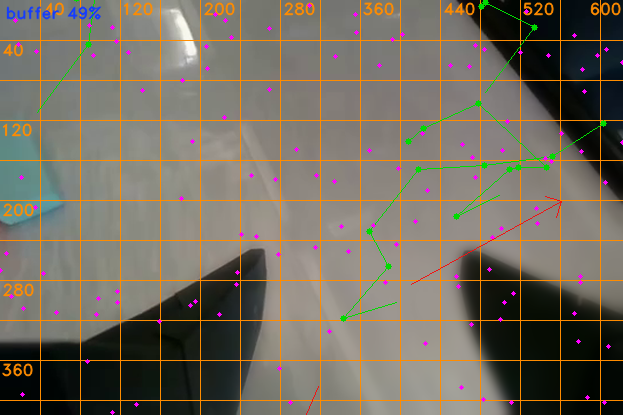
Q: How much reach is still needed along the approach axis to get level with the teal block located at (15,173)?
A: Approximately 4.4 inches.
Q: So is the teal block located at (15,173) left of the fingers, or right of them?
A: left
